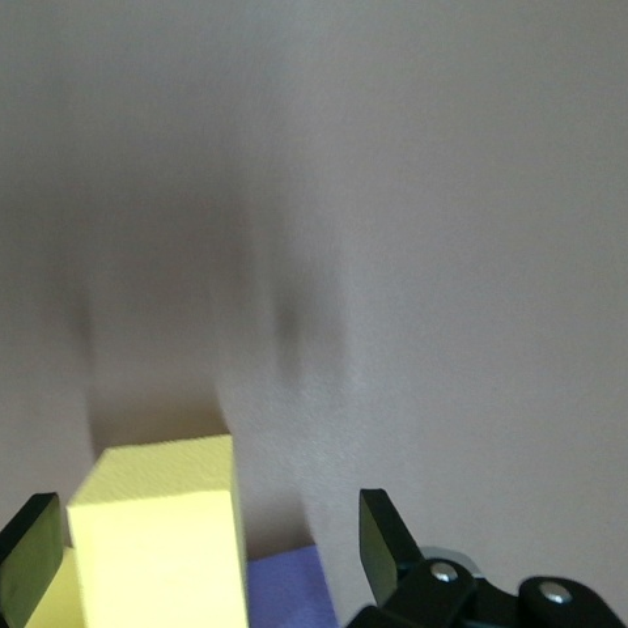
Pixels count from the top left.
Q1. which direction should the gripper slide sideways so it gets closer to the purple block @ [287, 589]?
A1. Right

Q2. Quick check: is the yellow block @ [160, 537] to the left of the end effector? Yes or no?
A2. Yes

Q3. Picture the gripper moving 5 cm forward the way it points: would its fingertips end up past the purple block @ [287, 589]? Yes or no?
A3. Yes

Q4. Based on this camera view, which vertical direction (down or up) increases the gripper's clearance from the purple block @ [287, 589]?
A4. Up

